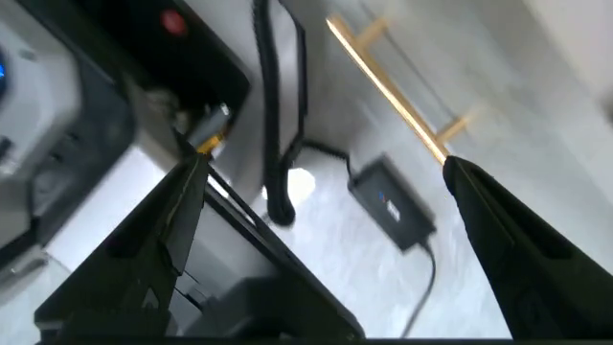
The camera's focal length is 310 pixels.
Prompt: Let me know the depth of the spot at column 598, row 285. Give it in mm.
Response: The depth is 66 mm.

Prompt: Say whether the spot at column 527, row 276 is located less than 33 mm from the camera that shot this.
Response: no

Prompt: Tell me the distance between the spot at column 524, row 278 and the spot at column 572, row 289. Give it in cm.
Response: 1.1 cm

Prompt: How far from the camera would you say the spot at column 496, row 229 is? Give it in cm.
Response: 8.5 cm, roughly.

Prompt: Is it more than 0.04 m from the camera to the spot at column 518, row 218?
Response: yes

